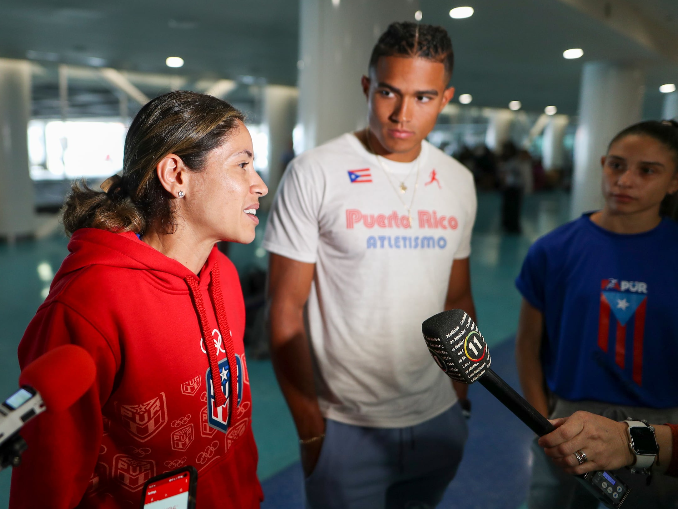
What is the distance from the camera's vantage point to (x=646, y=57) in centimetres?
828

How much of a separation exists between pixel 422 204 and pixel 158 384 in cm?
89

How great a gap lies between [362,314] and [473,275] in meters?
5.38

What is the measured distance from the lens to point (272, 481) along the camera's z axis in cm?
256

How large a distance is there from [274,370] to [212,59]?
9074 mm

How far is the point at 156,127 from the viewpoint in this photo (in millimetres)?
1020

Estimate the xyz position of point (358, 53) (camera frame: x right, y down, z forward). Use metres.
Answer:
(0.12, -1.33, 3.58)

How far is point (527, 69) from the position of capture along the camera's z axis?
10141 mm

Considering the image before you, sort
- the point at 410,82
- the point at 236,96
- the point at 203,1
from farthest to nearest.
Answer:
the point at 236,96 → the point at 203,1 → the point at 410,82

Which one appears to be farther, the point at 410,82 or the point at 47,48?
the point at 47,48

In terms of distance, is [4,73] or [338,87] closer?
[338,87]

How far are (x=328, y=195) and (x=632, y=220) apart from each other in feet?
2.89

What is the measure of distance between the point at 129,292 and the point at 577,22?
660 centimetres

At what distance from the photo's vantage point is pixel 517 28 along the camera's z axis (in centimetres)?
660

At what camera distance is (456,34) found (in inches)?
276

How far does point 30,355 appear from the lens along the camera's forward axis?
0.86m

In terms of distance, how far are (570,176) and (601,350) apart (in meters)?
22.3

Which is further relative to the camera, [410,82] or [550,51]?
[550,51]

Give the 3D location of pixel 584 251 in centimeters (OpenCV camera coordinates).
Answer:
(71, -1, 160)

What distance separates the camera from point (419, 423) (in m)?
1.53

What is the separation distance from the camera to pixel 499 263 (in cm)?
743

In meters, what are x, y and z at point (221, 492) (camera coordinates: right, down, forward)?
(-0.24, 0.48, 1.08)

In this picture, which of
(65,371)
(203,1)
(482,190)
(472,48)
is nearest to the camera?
(65,371)
